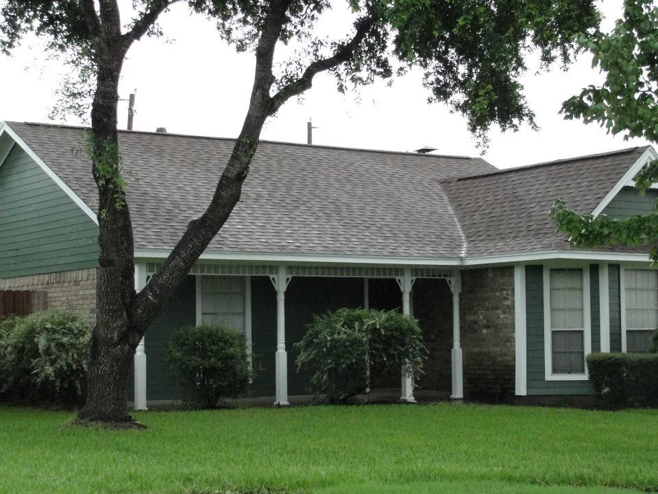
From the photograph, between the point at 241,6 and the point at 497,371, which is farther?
the point at 497,371

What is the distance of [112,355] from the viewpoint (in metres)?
13.9

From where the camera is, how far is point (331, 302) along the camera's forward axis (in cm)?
2066

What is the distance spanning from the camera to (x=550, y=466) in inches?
411

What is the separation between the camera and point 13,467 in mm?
10141

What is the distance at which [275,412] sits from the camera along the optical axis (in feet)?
55.4

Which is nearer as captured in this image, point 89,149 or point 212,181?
point 89,149

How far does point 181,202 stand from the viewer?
19188mm

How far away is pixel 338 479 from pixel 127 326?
5.38 meters

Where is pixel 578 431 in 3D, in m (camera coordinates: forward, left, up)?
(13.79, -3.39, -2.51)

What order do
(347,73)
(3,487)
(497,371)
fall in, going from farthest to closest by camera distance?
(497,371) > (347,73) > (3,487)

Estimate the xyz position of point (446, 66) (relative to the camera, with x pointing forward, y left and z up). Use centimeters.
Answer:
(1588, -184, 282)

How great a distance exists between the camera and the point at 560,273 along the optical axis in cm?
1900

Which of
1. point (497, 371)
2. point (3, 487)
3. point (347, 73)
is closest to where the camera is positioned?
point (3, 487)

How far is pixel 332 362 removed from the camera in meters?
17.8

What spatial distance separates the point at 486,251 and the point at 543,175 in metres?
2.57

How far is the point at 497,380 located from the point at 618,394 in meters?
2.31

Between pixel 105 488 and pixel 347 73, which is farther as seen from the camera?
pixel 347 73

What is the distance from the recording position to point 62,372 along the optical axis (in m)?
17.0

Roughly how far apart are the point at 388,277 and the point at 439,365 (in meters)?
2.53

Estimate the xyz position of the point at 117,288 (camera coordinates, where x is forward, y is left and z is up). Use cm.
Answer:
(1388, 289, -57)

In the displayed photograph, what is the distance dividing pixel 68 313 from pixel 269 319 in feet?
13.0

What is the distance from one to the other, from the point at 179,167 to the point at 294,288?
3.45m
